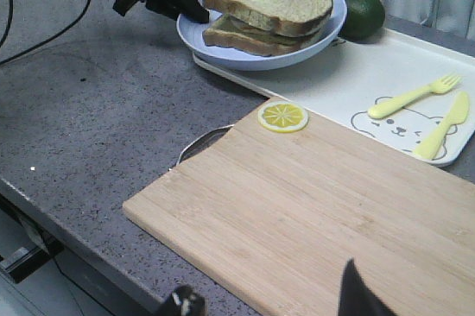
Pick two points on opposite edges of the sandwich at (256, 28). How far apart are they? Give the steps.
Actual size: about 15.1 cm
Edge pixels: (208, 28), (322, 28)
Size in pixels = 322 - 208 = 114 px
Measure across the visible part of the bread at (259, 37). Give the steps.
Actual size: about 13.6 cm
Edge pixels: (207, 28), (306, 46)
Size in pixels = sqrt((306 - 207)^2 + (46 - 28)^2) = 101 px
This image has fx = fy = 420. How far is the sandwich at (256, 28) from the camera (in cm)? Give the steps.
Distance from the camera = focal length * actual size / size in pixels = 420 * 15.1 / 114 = 55.6 cm
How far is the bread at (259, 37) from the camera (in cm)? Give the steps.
Distance from the camera = focal length * actual size / size in pixels = 420 * 13.6 / 101 = 56.6 cm
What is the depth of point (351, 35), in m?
0.649
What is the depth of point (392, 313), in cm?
9.2
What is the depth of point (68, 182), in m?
0.427
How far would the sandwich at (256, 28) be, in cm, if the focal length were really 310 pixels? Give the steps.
Distance from the camera = focal length * actual size / size in pixels = 310 * 15.1 / 114 = 41.1 cm
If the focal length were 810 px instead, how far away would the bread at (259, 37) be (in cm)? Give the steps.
Distance from the camera = focal length * actual size / size in pixels = 810 * 13.6 / 101 = 109.1 cm
